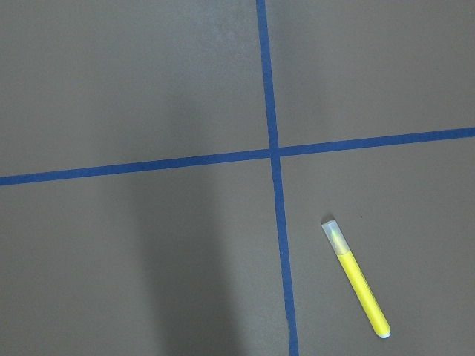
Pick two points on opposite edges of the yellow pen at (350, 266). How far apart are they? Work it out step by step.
Real size ≈ 13.7 cm
Edges: (327, 221), (386, 337)
Size in pixels = √((386 - 327)² + (337 - 221)²) = 130 px
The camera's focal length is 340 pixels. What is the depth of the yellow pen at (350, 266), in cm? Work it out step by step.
Depth = focal length · real size / size in pixels = 340 · 13.7 / 130 = 35.8 cm
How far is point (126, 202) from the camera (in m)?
0.384
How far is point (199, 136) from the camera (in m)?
0.379
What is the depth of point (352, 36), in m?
0.370
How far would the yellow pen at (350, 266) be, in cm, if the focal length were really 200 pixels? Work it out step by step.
Depth = focal length · real size / size in pixels = 200 · 13.7 / 130 = 21.1 cm
